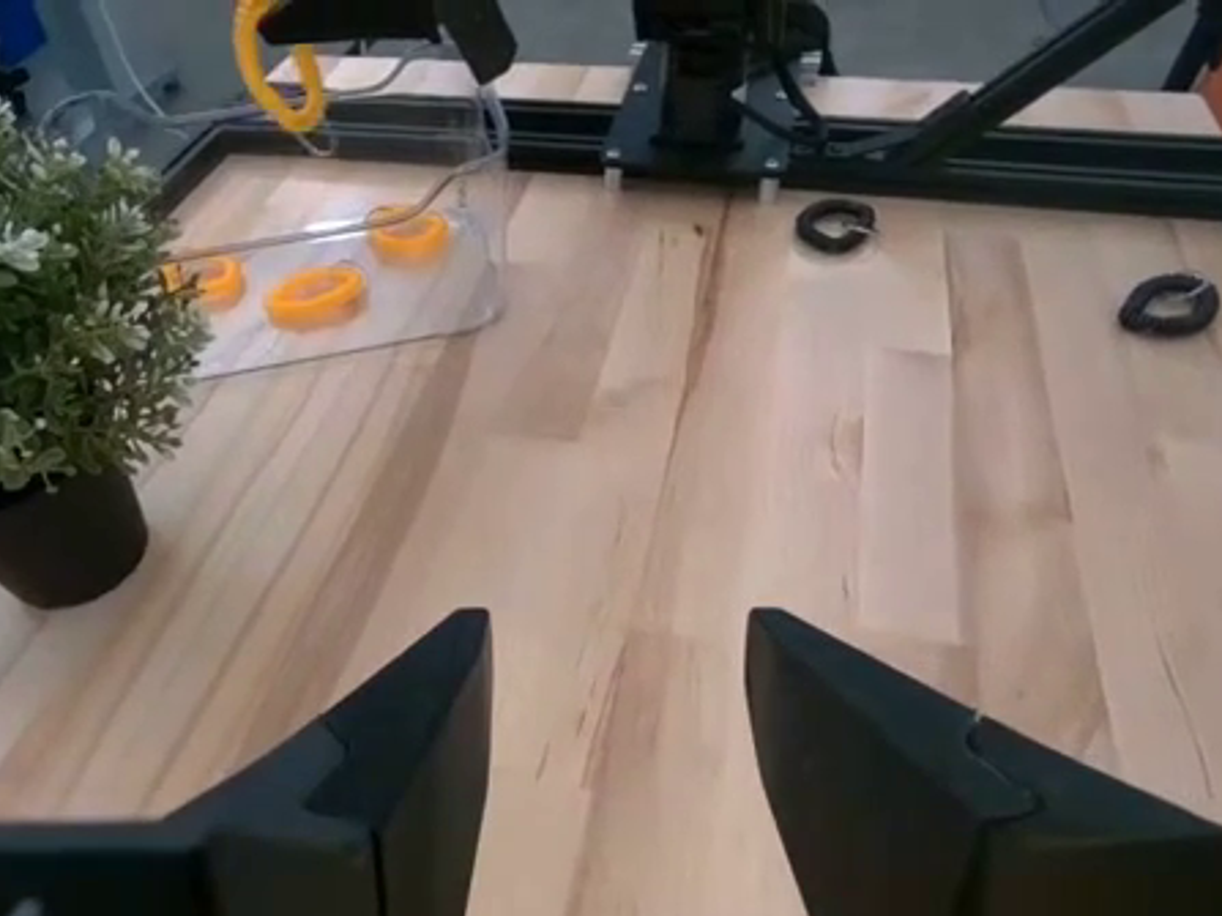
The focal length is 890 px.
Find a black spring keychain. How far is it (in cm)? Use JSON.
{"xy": [1187, 288], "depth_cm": 49.4}
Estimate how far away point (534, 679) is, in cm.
36.0
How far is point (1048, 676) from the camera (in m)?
0.348
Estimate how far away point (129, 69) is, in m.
2.690
